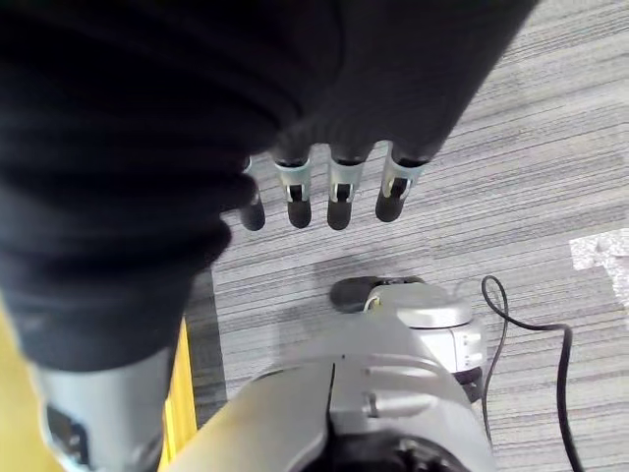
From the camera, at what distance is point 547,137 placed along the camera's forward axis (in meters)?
0.619

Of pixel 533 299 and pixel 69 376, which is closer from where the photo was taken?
pixel 69 376

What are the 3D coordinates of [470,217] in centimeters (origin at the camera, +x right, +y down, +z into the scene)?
(34.0, -6.6, 62.4)

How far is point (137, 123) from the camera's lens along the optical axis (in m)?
0.046

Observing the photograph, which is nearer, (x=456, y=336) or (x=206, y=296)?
(x=456, y=336)

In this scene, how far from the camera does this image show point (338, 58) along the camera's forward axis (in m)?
0.065

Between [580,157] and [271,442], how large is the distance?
0.791 metres

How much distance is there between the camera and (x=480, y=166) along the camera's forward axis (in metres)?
0.631

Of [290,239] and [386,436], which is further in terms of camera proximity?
[290,239]

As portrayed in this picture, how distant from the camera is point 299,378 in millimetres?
135

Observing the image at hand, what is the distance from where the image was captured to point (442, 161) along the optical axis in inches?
25.35

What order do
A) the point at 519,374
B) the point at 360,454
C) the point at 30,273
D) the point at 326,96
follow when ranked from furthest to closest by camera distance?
the point at 519,374 > the point at 360,454 > the point at 326,96 > the point at 30,273

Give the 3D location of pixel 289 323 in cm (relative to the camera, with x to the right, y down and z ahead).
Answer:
(-2.1, 14.4, 62.1)

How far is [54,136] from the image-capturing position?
0.131 ft

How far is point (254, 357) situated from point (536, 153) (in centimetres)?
69.3

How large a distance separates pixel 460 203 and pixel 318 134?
620 mm

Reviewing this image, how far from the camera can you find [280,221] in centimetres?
64.3

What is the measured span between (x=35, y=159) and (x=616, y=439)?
0.874 metres

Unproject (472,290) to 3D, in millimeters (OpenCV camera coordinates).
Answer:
(337, 77, 611)

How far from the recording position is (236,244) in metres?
0.656

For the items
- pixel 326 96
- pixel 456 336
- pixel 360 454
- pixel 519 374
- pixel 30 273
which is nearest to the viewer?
pixel 30 273

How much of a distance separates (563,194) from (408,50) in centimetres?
72.9

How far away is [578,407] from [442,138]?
0.729 m
